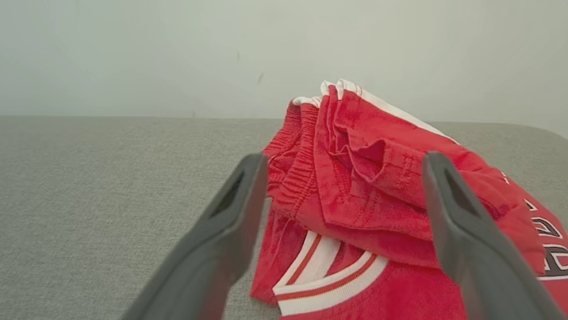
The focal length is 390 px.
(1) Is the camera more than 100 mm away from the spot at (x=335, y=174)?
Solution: yep
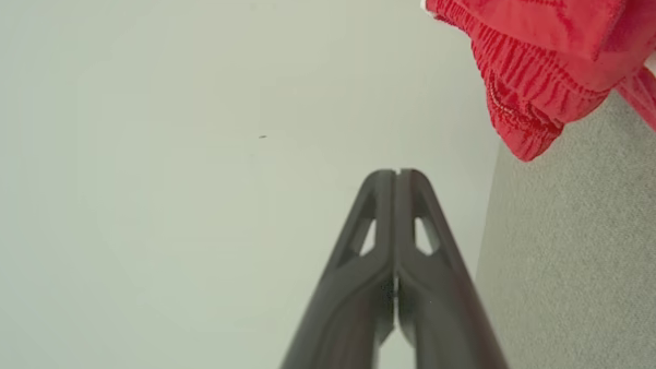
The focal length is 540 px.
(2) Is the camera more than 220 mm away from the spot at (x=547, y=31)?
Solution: nope
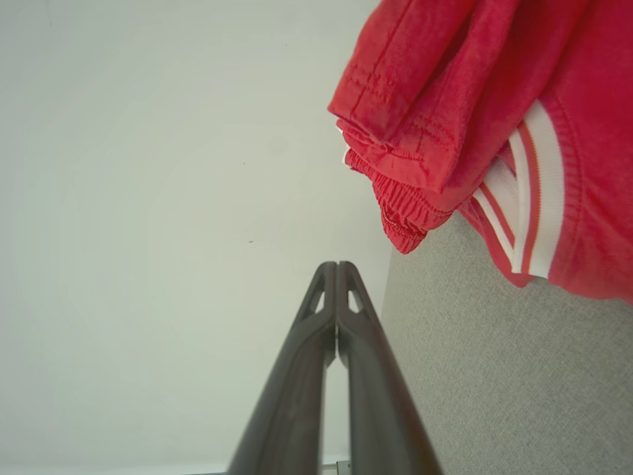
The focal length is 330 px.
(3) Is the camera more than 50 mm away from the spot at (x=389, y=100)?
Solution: yep
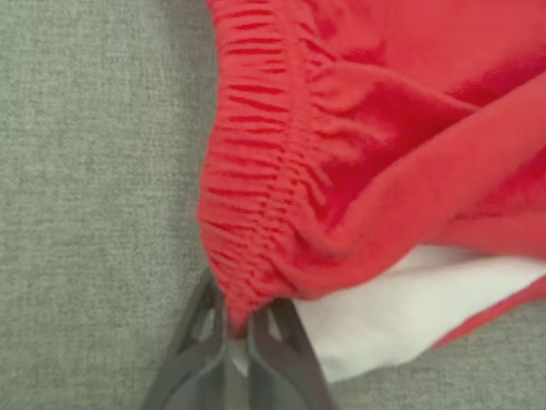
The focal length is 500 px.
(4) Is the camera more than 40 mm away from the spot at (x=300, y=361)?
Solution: yep
